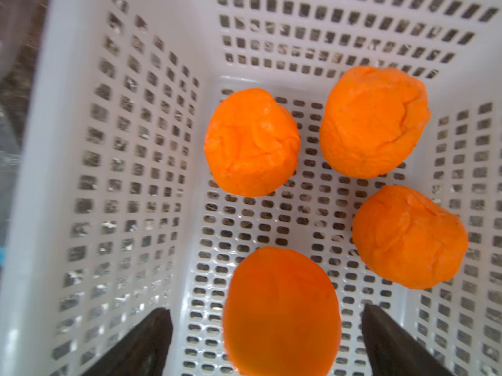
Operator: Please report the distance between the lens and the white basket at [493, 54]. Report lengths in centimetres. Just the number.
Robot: 13.8
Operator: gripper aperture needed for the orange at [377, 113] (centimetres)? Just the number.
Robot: 6.0
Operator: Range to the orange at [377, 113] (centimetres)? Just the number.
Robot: 12.6
